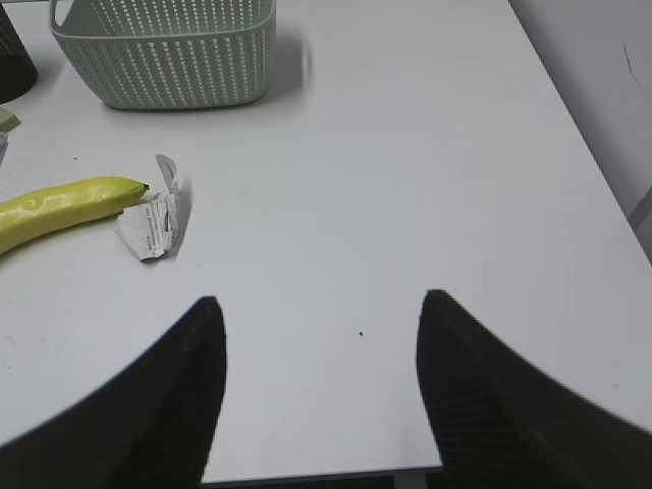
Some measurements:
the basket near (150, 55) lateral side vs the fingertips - left
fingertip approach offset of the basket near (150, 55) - 38.4 cm
